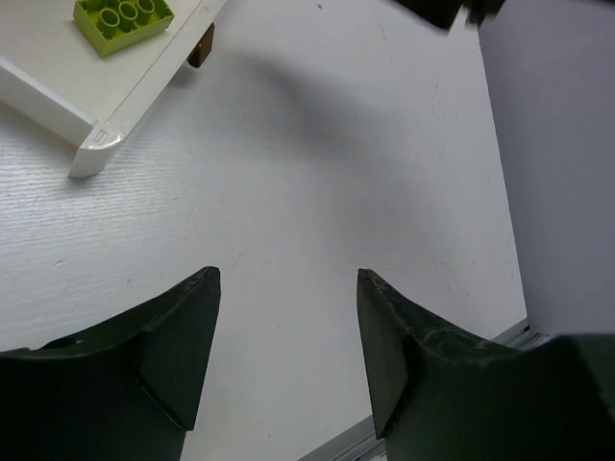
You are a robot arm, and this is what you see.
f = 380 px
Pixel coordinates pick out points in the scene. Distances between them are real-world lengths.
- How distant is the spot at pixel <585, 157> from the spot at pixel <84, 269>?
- Measured point to point, the spot at pixel <84, 269> and the spot at pixel <585, 157> are 746mm apart.
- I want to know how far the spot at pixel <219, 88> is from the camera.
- From the lens, the spot at pixel <219, 88> is about 355mm away.
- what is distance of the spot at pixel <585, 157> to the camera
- Relative to the camera, the spot at pixel <585, 157> sits at a depth of 628mm.
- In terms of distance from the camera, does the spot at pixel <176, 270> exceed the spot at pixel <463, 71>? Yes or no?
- No.
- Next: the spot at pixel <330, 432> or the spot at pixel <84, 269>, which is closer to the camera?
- In the depth comparison of the spot at pixel <330, 432> and the spot at pixel <84, 269>, the closer one is the spot at pixel <84, 269>.
